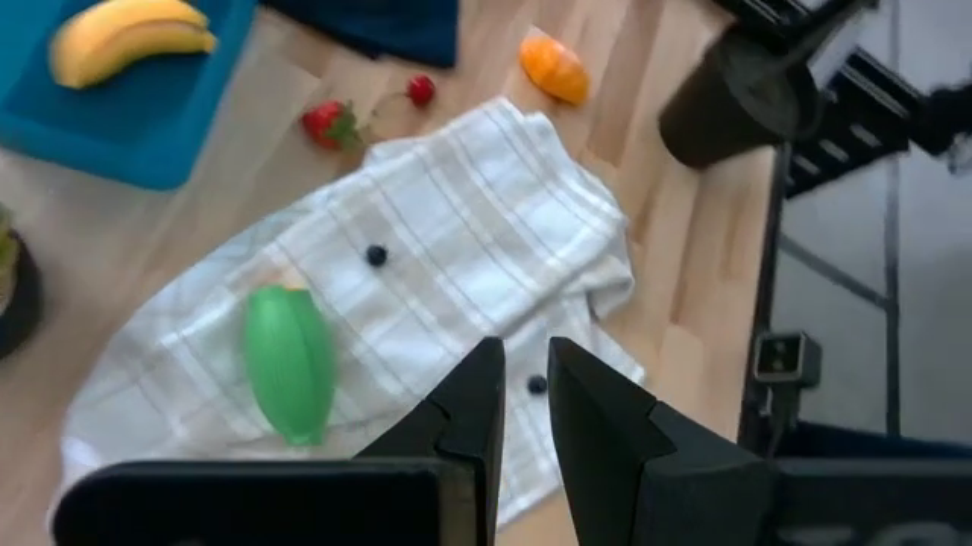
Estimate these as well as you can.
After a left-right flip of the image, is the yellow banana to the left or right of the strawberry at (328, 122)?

Right

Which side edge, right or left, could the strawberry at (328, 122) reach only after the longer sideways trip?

Right

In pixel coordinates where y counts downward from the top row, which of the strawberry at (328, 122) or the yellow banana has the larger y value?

The strawberry

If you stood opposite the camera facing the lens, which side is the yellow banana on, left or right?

Right

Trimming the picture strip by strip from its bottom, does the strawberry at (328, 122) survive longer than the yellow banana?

No

